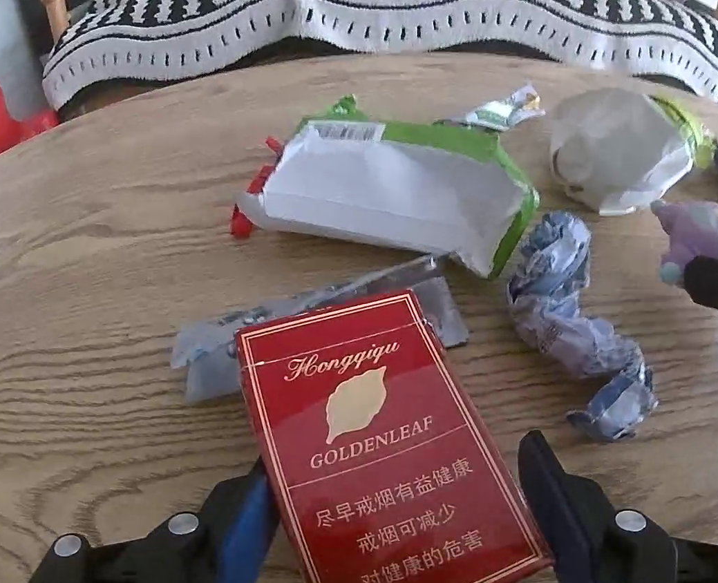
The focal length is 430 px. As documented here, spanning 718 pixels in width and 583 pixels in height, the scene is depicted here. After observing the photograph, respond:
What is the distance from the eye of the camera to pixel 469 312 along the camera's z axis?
0.17m

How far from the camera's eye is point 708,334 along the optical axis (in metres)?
0.15

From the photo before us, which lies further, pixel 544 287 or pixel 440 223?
pixel 440 223

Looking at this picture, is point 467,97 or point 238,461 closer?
point 238,461

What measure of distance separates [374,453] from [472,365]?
0.07 metres

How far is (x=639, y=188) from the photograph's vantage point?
6.53 inches

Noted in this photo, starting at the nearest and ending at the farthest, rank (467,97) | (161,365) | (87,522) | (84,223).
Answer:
(87,522), (161,365), (84,223), (467,97)

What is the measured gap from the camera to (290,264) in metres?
0.19

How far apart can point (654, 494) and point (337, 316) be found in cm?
12.8

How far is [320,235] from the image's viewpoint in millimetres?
180

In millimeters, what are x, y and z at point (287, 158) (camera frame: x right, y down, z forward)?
(-32, -58, 177)

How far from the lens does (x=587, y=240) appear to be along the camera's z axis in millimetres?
145

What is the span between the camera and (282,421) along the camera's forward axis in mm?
101

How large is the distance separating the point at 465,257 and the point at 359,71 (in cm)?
24.0

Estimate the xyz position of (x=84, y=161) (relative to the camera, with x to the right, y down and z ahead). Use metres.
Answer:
(-0.223, -0.109, 0.280)

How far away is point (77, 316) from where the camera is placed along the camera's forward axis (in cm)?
17.9

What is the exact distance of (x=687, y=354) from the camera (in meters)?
0.14

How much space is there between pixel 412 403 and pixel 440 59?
338mm

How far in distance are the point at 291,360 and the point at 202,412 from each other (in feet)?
0.19

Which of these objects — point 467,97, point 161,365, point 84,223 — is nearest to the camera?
point 161,365

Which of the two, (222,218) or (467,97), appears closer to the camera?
(222,218)

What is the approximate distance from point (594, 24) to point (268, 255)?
0.87 metres

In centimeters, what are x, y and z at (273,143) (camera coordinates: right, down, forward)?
(-5.2, -8.8, 23.9)
